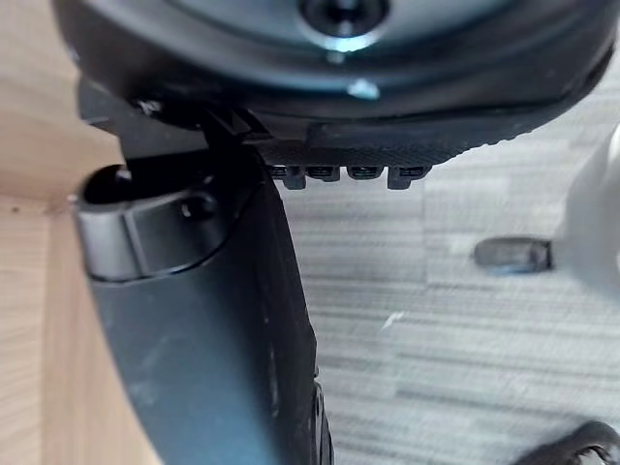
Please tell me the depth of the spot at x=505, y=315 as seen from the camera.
Somewhere near 53.7 cm.
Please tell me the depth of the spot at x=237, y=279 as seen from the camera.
Somewhere near 5.0 cm.
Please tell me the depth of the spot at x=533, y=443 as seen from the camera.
Somewhere near 50.7 cm.
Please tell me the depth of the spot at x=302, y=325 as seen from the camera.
Somewhere near 7.3 cm.
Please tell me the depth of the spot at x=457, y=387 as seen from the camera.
Somewhere near 55.4 cm.
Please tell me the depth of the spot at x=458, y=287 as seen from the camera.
Somewhere near 56.2 cm.
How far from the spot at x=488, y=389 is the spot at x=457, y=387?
It comes to 5.2 cm.
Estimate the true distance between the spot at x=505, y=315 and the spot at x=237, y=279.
Just about 62.0 cm.
